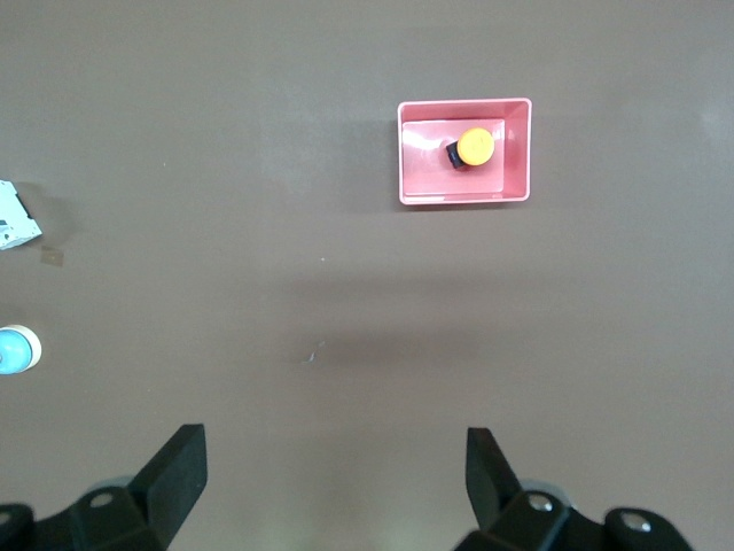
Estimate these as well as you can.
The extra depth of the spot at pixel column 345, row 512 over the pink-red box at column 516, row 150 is 126 millimeters.
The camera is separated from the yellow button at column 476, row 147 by 471 millimeters.
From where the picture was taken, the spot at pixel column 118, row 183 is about 557 millimeters away.
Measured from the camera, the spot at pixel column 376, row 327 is 590 millimeters away.
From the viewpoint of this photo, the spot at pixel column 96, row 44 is 528 millimeters away.
